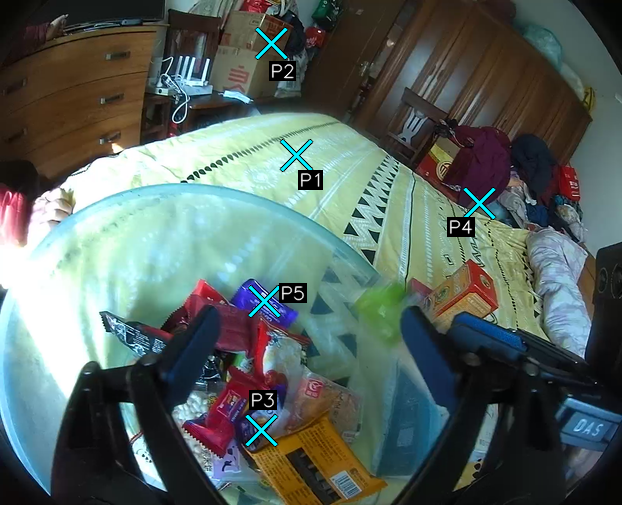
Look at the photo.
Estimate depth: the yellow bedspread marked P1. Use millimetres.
621 millimetres
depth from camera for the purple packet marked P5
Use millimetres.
262 millimetres
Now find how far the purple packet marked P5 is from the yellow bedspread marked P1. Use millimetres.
476 millimetres
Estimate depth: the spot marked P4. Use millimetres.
1325 millimetres
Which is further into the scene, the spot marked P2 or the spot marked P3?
the spot marked P2
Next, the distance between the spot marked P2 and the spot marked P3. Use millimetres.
1714 millimetres
